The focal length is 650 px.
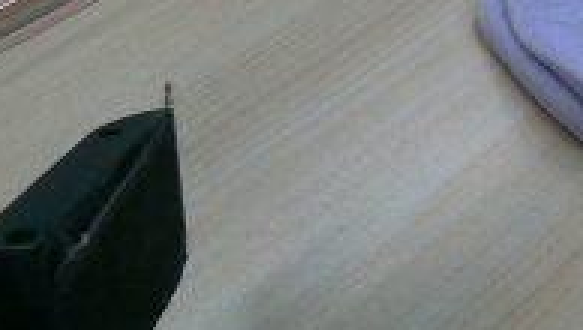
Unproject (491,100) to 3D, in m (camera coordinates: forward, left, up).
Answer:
(0.146, -0.046, 0.015)

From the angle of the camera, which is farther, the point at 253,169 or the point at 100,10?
the point at 100,10

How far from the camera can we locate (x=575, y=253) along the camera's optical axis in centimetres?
13.0

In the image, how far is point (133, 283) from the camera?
0.277 feet

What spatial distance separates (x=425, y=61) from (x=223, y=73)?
0.157 feet

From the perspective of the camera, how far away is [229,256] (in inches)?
5.44

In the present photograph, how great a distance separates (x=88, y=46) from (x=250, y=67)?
0.132 ft

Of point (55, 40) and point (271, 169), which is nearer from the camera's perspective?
point (271, 169)

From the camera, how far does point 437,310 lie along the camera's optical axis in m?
0.129

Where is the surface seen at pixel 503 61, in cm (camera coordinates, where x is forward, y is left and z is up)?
(15.0, -5.1, 2.5)

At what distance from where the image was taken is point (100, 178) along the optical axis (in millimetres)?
80

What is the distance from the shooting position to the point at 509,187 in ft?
0.450

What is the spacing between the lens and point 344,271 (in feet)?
0.440

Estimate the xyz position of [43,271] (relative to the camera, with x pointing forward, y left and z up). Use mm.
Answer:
(67, 23, -10)

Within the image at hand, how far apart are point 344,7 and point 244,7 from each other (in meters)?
0.025

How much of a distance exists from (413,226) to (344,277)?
18mm

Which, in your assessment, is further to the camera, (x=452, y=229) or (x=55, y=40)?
(x=55, y=40)

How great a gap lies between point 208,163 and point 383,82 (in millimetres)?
44

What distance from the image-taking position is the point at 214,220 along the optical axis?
14.2 centimetres

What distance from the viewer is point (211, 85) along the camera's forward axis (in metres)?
0.156

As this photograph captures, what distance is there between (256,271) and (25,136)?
0.204 ft
